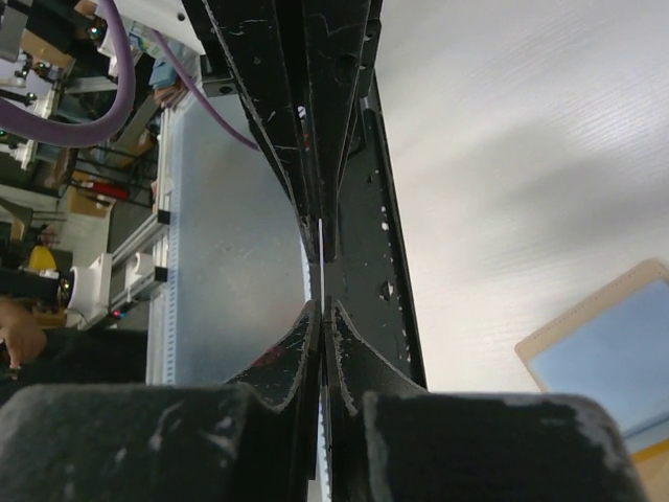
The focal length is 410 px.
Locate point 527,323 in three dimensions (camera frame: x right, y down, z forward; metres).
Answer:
(0.140, 0.050, 0.295)

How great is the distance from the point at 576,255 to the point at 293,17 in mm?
246

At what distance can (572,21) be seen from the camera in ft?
1.02

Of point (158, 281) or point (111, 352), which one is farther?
point (111, 352)

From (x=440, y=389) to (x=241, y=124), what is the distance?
1.665ft

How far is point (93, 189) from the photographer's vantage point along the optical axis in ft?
11.12

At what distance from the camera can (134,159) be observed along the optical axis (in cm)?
342.0

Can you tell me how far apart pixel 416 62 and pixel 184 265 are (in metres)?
0.51

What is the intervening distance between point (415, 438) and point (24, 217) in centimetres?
507.5

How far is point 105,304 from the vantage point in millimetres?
909

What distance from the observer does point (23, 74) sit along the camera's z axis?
92.70 inches

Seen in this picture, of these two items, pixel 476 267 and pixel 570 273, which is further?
pixel 476 267

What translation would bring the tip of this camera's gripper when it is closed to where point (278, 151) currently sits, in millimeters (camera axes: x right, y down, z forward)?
(-17, -58, 0)

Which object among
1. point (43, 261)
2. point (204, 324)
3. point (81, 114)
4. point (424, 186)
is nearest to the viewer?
point (424, 186)

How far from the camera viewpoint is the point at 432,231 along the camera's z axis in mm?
369

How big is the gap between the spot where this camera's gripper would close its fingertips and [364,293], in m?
0.26

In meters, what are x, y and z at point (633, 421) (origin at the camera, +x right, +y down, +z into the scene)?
(0.175, 0.098, 0.237)

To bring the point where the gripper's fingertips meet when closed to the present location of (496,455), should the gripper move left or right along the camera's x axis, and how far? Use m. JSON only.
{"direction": "right", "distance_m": 0.016}

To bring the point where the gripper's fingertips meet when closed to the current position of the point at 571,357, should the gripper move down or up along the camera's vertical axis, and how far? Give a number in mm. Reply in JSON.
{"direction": "down", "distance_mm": 47}

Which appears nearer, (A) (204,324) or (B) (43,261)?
(A) (204,324)

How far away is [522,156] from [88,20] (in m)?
1.32

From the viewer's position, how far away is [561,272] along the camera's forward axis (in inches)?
11.16

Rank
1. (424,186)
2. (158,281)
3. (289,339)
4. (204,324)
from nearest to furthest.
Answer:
(289,339)
(424,186)
(204,324)
(158,281)

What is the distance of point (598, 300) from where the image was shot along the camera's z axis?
26.2 centimetres

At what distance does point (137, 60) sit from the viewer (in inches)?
49.26

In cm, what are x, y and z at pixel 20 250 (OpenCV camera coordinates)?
(-311.8, -4.0, 401.9)

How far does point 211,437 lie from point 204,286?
656 millimetres
